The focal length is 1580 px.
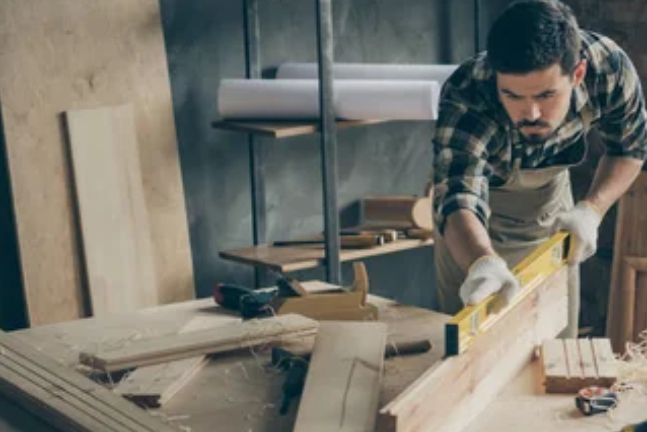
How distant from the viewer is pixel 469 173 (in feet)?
12.4

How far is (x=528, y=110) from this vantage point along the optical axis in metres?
3.56

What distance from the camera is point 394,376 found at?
3.34 m

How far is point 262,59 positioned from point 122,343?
1.79 m

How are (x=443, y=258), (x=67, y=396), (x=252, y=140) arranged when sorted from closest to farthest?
(x=67, y=396) → (x=443, y=258) → (x=252, y=140)

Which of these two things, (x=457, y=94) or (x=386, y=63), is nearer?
(x=457, y=94)

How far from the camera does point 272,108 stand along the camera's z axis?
4925 mm

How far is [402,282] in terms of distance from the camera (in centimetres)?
572

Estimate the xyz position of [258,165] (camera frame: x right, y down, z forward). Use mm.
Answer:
(-210, -164, 5170)

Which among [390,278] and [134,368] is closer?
[134,368]

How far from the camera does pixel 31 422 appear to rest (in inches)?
127

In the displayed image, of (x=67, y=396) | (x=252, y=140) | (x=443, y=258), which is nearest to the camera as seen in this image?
(x=67, y=396)

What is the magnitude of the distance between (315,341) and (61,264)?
1590mm

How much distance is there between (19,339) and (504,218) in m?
1.36

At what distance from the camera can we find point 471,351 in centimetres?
310

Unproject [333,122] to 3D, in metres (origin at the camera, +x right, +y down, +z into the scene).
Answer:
(0.03, -0.29, 4.88)

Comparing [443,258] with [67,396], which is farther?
[443,258]

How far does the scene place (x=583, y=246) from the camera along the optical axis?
3767 millimetres

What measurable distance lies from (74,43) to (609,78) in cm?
173

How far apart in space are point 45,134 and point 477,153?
1.58m

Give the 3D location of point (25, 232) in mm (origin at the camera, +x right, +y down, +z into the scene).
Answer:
(-890, 49, 4794)

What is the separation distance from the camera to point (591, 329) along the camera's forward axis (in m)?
5.58

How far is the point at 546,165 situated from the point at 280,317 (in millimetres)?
881
